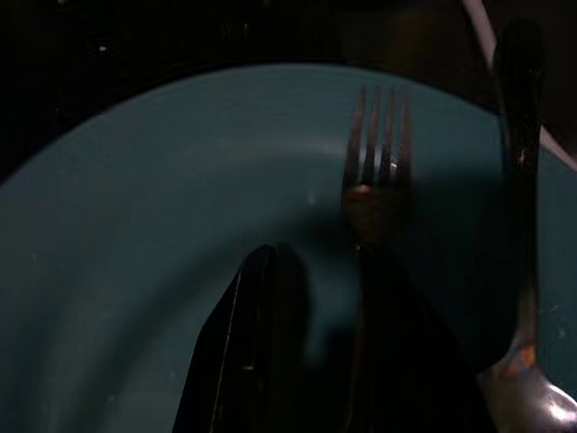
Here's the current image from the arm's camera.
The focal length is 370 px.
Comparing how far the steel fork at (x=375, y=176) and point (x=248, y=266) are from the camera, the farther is the steel fork at (x=375, y=176).
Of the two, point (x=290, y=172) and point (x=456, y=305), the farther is point (x=290, y=172).
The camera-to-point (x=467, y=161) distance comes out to 11.2 cm.
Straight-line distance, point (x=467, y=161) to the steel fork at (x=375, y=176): 2.8 cm.
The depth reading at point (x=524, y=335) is 9.3 cm.
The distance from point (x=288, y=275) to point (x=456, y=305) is 4.8 cm.
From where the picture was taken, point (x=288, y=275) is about 11.1 cm away.
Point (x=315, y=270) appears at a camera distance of 11.3 cm.
